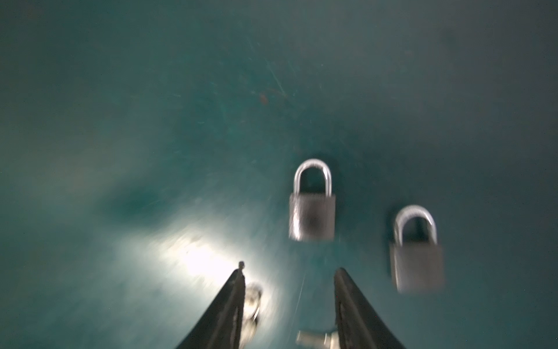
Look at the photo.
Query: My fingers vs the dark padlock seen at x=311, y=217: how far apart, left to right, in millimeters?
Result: 17 millimeters to the right
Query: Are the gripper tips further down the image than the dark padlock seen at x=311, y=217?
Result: yes
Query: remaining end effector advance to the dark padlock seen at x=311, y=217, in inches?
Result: roughly 1.8 inches
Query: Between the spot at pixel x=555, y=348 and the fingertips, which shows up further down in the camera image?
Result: the spot at pixel x=555, y=348
